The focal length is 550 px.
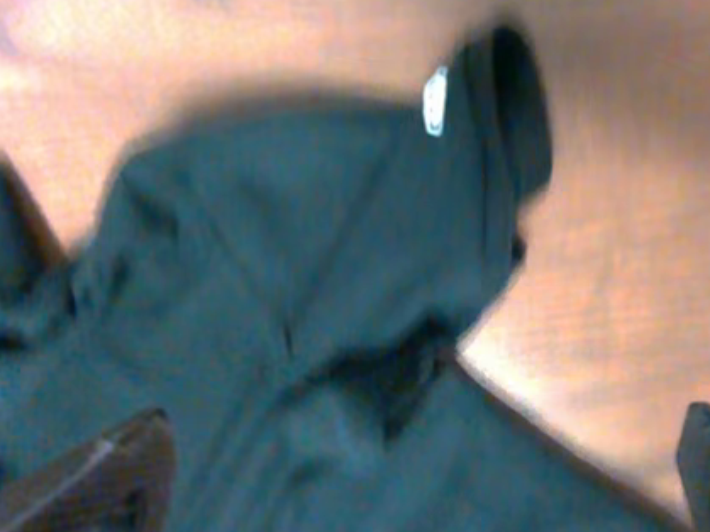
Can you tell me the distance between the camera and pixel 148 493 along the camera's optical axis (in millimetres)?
91

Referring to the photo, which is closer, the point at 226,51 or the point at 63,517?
the point at 63,517

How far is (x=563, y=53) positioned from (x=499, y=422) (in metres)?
0.157

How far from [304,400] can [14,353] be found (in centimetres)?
14.2

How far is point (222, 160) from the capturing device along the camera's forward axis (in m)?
0.246

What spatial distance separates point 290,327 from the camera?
0.249 meters

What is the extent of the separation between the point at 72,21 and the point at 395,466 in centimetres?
25.1

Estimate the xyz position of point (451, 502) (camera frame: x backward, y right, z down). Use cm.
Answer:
(-23.6, 4.2, 10.2)

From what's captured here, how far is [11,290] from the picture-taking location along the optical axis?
28.1 cm

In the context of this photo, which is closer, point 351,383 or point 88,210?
point 351,383

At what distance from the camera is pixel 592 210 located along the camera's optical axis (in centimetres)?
21.6

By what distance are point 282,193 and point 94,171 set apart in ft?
0.304

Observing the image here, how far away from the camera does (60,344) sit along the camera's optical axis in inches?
10.85

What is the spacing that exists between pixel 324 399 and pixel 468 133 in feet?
0.427

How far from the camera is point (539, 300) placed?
223 millimetres

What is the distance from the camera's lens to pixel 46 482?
0.251ft

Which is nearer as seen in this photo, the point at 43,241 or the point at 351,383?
the point at 351,383

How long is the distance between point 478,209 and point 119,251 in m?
0.160

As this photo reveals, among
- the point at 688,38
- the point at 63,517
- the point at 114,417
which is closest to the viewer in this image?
the point at 63,517

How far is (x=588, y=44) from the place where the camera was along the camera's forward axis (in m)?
0.213

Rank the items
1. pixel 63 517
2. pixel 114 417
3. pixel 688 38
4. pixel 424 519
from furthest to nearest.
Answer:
pixel 114 417 > pixel 424 519 > pixel 688 38 > pixel 63 517

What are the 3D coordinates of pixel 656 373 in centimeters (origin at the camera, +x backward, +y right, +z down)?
(-21.3, 12.4, 4.5)

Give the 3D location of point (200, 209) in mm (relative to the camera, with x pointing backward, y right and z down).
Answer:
(-252, -67, -25)
